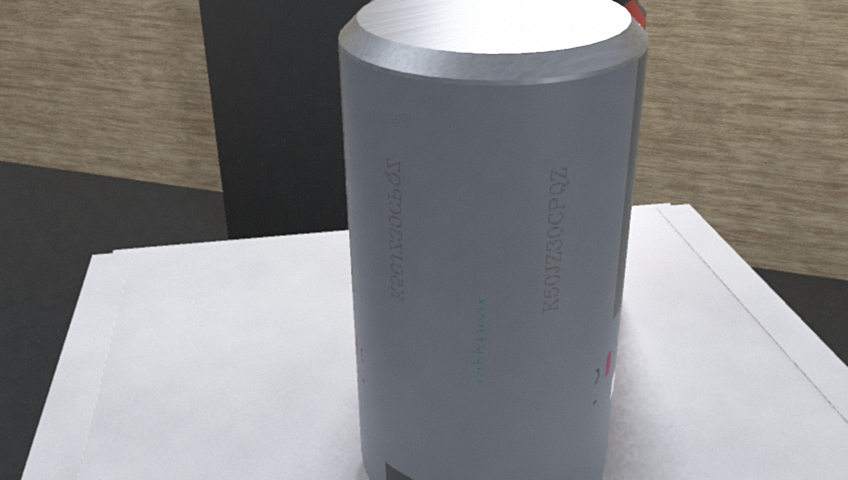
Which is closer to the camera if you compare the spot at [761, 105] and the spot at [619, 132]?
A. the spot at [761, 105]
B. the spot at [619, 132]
B
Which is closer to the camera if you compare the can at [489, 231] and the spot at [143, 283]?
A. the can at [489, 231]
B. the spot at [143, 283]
A
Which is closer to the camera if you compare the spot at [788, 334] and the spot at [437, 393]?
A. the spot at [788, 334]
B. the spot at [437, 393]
B
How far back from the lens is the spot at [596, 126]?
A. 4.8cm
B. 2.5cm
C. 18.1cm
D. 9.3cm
C
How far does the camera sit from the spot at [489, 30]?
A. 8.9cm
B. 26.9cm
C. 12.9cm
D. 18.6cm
D
